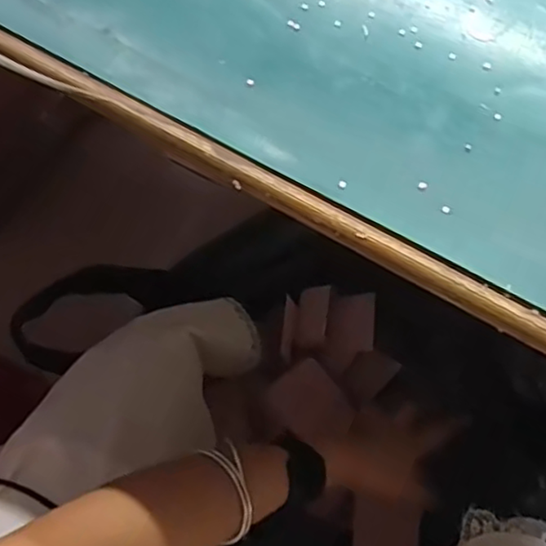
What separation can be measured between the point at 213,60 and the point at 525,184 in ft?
0.433

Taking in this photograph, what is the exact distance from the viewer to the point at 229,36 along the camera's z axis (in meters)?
0.266

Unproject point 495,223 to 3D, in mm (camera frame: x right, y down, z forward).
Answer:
(80, -18, 226)

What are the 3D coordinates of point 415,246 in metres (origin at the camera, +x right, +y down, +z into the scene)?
(0.051, -0.010, 0.225)

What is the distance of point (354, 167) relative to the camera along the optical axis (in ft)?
0.779

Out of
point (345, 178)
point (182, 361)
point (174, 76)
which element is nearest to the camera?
point (345, 178)

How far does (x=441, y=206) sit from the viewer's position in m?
0.229

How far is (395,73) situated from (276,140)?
5.8cm

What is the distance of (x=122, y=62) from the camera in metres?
0.262

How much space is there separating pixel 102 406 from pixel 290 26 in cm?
32.1

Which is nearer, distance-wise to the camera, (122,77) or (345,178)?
(345,178)

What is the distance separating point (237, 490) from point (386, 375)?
30.8 cm

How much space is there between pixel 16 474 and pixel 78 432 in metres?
0.046

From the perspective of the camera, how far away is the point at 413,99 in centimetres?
25.0

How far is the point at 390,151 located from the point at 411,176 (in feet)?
0.045

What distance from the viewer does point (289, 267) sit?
750 mm

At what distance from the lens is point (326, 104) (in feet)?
0.822

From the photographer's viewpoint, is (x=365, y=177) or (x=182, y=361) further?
(x=182, y=361)

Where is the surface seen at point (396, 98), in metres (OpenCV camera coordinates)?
(0.049, -0.069, 0.250)

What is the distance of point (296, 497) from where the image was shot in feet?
1.540

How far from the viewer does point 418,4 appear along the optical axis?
0.883 ft

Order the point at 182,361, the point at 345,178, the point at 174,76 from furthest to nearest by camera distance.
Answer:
the point at 182,361 → the point at 174,76 → the point at 345,178
